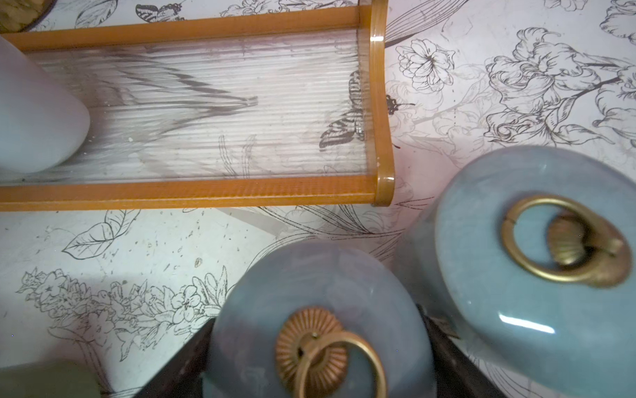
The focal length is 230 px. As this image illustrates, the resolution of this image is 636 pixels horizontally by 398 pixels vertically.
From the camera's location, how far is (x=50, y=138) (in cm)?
17.8

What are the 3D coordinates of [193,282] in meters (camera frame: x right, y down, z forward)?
(-0.090, 0.056, 0.170)

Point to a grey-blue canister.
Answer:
(315,282)

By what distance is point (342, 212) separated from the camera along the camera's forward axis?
0.591ft

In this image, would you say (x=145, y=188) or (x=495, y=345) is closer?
(x=495, y=345)

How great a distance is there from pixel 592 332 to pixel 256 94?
0.818ft

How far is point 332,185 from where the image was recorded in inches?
6.40

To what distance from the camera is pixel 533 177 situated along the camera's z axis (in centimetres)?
8.3

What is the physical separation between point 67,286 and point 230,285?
12.5 cm

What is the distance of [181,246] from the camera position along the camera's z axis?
0.590 feet

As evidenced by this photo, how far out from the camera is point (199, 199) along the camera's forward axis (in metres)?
0.164

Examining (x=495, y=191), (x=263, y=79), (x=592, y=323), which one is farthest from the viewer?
(x=263, y=79)

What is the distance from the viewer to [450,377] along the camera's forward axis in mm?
64

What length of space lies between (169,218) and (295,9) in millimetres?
252

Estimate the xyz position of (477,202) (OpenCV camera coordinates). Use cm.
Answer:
(5.8, 0.1, 8.6)

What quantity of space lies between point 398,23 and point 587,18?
184 millimetres

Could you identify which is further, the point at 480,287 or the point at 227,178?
the point at 227,178

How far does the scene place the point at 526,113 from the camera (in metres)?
0.201
